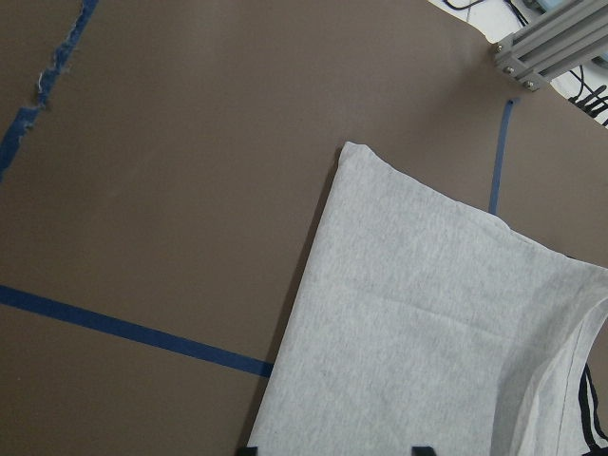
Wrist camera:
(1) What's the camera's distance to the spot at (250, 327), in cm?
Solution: 31.9 cm
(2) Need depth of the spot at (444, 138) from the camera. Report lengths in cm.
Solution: 43.9 cm
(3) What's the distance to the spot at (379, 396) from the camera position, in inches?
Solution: 13.9 in
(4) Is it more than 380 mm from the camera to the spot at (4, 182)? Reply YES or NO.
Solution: NO
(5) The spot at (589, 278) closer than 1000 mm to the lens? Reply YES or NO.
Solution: YES
